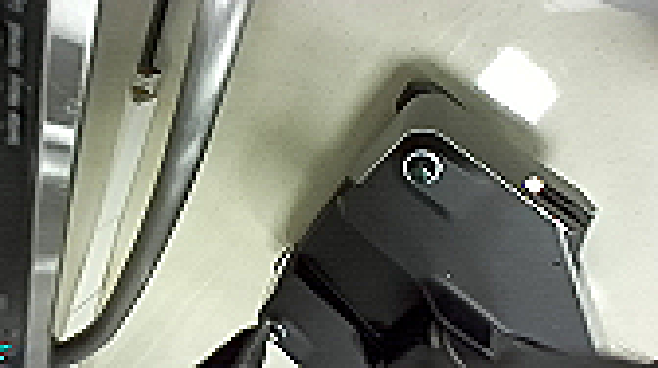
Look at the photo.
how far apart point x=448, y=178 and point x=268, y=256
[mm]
748 mm
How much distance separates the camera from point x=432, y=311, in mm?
616 mm
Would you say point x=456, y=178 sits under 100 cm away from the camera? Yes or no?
yes
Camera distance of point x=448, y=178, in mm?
523 mm
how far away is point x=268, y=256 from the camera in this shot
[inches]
44.4 in
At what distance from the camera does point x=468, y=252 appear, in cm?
55.6 cm
